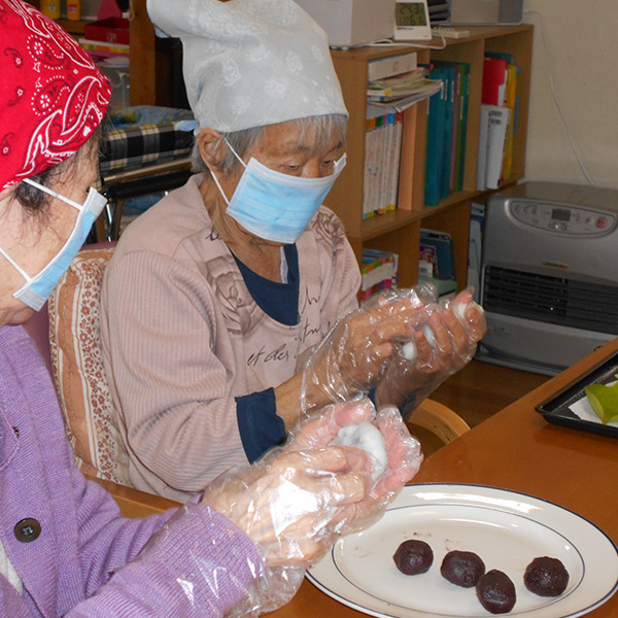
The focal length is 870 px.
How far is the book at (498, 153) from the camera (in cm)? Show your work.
Opposite edges: (499, 107), (495, 189)
Real span ≈ 31.2 cm
Span in the image = sqrt((499 - 495)^2 + (189 - 107)^2) = 82 px
Distance from the camera = focal length * real span / span in the image = 870 * 31.2 / 82 = 331.0 cm
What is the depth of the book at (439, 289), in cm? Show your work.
Opposite edges: (418, 283), (456, 288)
Real span ≈ 15.0 cm
Span in the image = sqrt((456 - 418)^2 + (288 - 283)^2) = 38 px
Distance from the camera = focal length * real span / span in the image = 870 * 15.0 / 38 = 343.4 cm
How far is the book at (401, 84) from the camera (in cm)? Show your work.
Opposite edges: (366, 94), (427, 77)
Real span ≈ 19.2 cm
Span in the image = sqrt((427 - 366)^2 + (94 - 77)^2) = 63 px
Distance from the camera = focal length * real span / span in the image = 870 * 19.2 / 63 = 265.1 cm
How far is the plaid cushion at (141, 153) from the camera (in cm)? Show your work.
Opposite edges: (99, 156), (192, 133)
Real span ≈ 23.8 cm
Span in the image = sqrt((192 - 99)^2 + (156 - 133)^2) = 96 px
Distance from the camera = focal length * real span / span in the image = 870 * 23.8 / 96 = 215.7 cm
